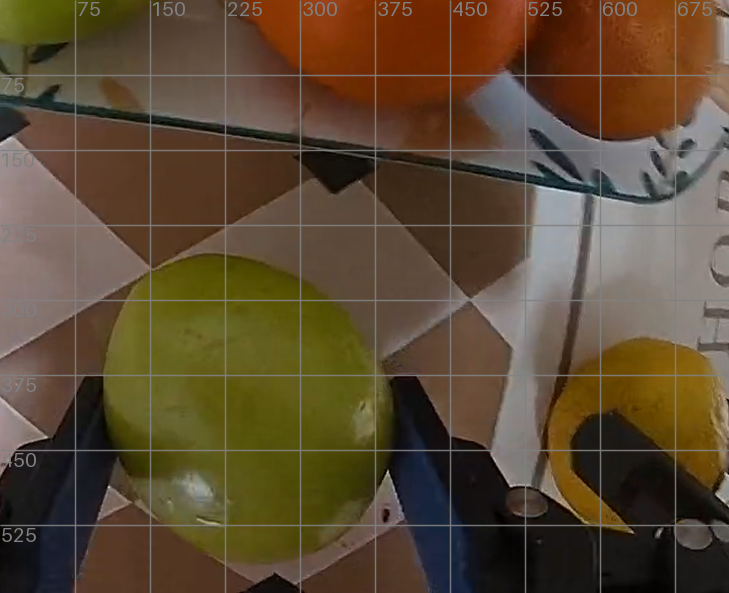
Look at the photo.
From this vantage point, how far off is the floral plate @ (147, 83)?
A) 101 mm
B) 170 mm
A
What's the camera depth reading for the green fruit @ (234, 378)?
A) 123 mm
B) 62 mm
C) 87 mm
C
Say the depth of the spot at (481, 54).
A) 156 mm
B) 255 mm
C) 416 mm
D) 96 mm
D
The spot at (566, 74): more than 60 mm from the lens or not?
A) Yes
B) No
A
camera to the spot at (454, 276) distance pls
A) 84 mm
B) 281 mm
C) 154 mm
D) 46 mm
C
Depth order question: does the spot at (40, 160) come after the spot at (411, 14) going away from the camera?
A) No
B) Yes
B
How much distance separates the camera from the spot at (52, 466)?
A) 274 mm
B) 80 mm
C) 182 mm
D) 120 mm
B
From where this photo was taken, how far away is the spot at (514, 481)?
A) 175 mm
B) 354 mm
A
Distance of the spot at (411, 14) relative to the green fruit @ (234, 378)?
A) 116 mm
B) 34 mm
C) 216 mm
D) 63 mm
D
